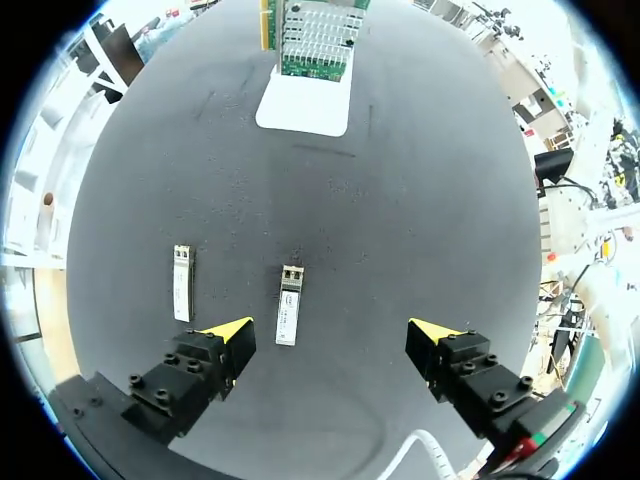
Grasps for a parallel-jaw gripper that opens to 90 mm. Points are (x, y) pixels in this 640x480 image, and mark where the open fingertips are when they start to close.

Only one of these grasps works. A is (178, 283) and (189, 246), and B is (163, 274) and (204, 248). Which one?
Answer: B

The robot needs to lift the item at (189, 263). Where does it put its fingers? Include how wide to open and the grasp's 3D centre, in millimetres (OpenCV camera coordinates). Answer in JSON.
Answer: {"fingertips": [[167, 267], [201, 271]], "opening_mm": 33, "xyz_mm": [-111, 19, 132]}

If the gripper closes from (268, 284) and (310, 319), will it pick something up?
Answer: No

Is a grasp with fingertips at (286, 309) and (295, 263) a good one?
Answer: No

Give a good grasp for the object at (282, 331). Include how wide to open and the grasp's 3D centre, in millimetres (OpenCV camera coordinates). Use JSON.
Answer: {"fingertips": [[263, 303], [314, 309]], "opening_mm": 36, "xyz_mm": [-29, 44, 144]}

